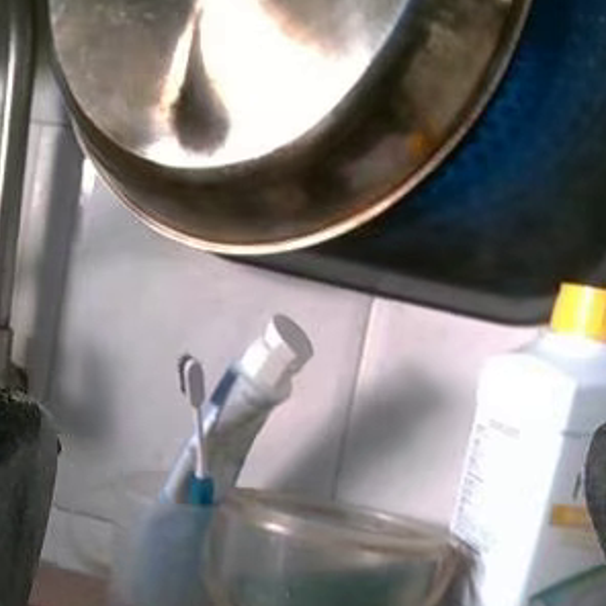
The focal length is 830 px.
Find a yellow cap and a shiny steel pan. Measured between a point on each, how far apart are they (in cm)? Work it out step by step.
Yellow cap: pixel (596, 314), depth ~ 37.4 cm
Shiny steel pan: pixel (275, 66), depth ~ 38.1 cm
Gap in the image plane ~ 18.5 cm
Depth gap = 38.1 - 37.4 = 0.7 cm
Distance = sqrt(gap in the image plane**2 + depth gap**2) = sqrt(18.5**2 + 0.7**2) = 18.5 cm
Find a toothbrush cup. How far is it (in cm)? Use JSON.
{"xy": [172, 543], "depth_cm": 43.5}
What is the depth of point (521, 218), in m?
0.401
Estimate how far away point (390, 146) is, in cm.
38.9
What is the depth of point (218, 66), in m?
0.395
